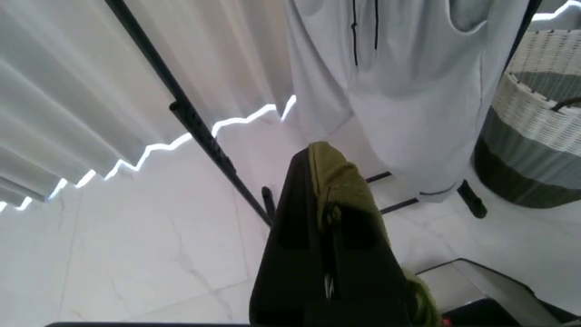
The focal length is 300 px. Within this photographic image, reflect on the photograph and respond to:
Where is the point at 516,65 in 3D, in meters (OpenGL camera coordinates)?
(0.756, 0.327, -0.961)

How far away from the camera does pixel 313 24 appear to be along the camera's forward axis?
0.585 metres

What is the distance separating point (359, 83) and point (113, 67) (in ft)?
3.281

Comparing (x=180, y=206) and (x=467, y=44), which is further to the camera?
(x=180, y=206)

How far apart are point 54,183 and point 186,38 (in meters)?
1.052

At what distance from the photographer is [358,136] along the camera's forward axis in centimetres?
134.4

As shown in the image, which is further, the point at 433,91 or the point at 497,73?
the point at 433,91

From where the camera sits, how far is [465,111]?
510 mm

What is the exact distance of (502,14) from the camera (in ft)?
1.240

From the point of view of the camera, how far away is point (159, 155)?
1.528 meters

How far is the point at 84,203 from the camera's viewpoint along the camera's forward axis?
1.449 meters

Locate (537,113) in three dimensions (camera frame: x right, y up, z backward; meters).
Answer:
(0.640, 0.130, -0.746)

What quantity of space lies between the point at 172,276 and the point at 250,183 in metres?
0.489

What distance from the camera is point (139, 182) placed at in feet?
4.786

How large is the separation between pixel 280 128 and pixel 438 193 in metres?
0.852

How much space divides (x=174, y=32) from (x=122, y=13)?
789mm

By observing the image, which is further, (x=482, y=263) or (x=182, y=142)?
(x=182, y=142)

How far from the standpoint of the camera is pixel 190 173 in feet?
4.705

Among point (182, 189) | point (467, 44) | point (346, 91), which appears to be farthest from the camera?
point (182, 189)

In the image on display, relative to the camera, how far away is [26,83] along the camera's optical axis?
3.556 ft

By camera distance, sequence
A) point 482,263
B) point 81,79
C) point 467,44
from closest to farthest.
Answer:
point 467,44
point 482,263
point 81,79

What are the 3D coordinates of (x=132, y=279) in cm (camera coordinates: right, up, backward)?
(-63.3, -46.5, -118.4)

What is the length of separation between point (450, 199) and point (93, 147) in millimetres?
1593
